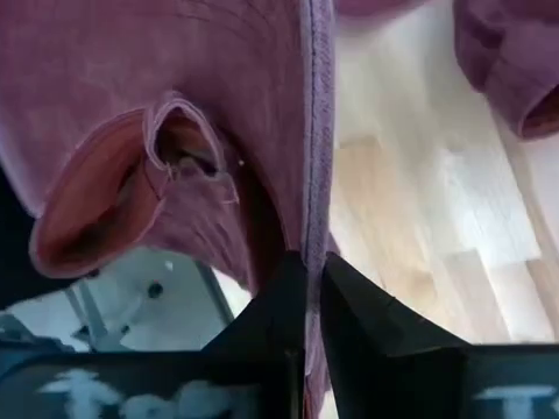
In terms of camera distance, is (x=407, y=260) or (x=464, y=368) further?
(x=407, y=260)

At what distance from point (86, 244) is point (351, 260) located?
0.24 meters

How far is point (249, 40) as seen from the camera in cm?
13.7

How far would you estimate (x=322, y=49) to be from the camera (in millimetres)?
86

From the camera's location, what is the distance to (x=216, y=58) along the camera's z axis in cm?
15.5

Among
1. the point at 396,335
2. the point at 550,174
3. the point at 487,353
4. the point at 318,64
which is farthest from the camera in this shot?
the point at 550,174

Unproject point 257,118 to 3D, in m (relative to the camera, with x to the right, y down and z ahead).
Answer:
(-0.008, -0.035, 0.145)

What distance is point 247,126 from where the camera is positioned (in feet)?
0.50

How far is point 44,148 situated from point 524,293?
36.4 centimetres

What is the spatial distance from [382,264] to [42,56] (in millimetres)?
305

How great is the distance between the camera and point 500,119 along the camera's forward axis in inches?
11.32

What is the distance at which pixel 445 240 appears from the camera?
32.9 cm

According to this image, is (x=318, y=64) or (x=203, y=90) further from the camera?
(x=203, y=90)

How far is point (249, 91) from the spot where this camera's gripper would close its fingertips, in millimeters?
77

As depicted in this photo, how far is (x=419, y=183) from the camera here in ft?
1.07

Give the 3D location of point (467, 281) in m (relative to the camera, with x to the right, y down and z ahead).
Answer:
(0.167, 0.063, 0.330)

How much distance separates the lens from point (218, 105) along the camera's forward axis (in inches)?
6.42

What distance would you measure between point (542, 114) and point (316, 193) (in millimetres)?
207

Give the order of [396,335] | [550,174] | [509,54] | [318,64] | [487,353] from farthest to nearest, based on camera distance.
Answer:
[550,174] → [509,54] → [318,64] → [396,335] → [487,353]

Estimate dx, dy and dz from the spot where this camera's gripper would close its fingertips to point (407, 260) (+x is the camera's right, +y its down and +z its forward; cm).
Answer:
(10.7, 2.8, 23.9)

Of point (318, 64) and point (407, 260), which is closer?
point (318, 64)

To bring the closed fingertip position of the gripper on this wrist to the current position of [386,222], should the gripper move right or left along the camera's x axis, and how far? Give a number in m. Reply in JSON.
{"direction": "right", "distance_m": 0.087}

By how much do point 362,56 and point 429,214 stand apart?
14.8 centimetres

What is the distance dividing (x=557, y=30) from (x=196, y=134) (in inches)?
8.94

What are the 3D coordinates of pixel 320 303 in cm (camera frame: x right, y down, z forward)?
(1.0, 2.3, 9.4)

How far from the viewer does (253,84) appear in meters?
0.14

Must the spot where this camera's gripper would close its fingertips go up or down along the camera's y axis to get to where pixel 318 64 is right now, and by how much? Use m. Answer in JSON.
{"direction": "up", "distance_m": 0.052}
